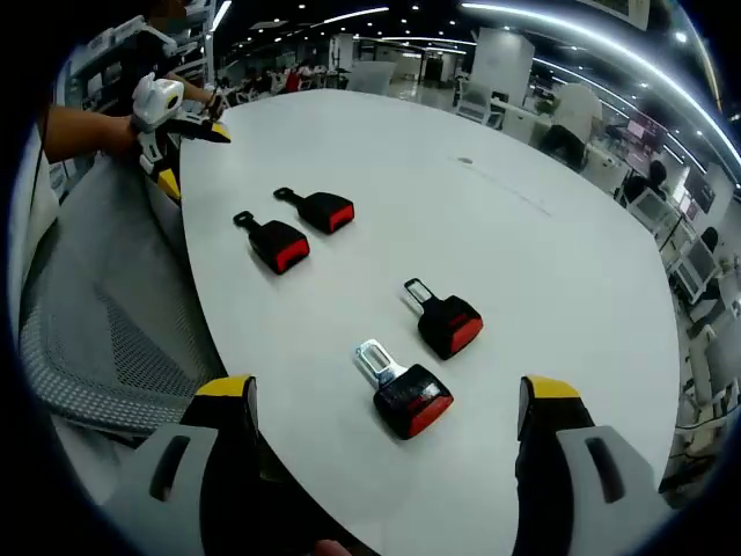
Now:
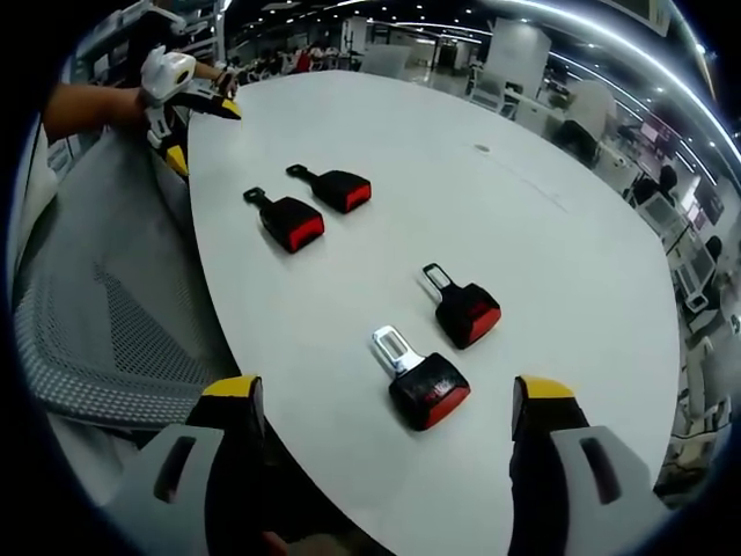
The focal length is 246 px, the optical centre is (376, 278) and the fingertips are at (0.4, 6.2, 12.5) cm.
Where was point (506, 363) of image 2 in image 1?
[490, 370]
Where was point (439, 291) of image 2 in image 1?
[420, 304]
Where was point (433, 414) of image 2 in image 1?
[416, 423]
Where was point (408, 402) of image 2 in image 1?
[392, 411]
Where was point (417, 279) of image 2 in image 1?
[399, 294]
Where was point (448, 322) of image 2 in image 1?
[430, 334]
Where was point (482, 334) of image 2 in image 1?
[464, 344]
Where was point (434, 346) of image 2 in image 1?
[417, 358]
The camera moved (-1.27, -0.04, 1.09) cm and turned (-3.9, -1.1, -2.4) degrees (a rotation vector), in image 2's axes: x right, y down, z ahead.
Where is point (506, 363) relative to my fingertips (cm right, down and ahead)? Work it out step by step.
Same point in image 1: (490, 370)
Lens distortion: too large to triangulate
Depth: about 21.0 cm
Right of the camera: about 12.9 cm
Down from the camera: about 8.4 cm
Offset = (right, down, depth) - fingertips = (12.9, 8.4, 21.0) - (0.4, 6.2, 12.5) = (12.5, 2.2, 8.5) cm
Would the fingertips close on that exact spot? no
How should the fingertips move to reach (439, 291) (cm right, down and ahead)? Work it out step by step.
Same point in image 1: (420, 304)
Lens distortion: small
Corrected for the turn = (420, 304) rotated by (3.9, 1.1, 2.4) degrees = (424, 289)
Parallax in x = 424 - 439 = -15 px
Pixels from centre = 424 - 376 = 48 px
Depth = (focal length * move right - pixels from centre * move ahead) / parallax = (246 * (-1.27) - 48 * 1.09) / (-15) = (-312.42 - 52.32) / (-15) = -364.74 / (-15) = 24.3 cm
Right of the camera = (x - centre x) * depth / focal length = (439 - 376) * 24.3 / 246 = 6.2 cm
Down from the camera = (y - centre y) * depth / focal length = (291 - 278) * 24.3 / 246 = 1.3 cm
Offset = (right, down, depth) - fingertips = (6.2, 1.3, 24.3) - (0.4, 6.2, 12.5) = (5.8, -4.9, 11.8) cm
Would the fingertips close on that exact spot? no
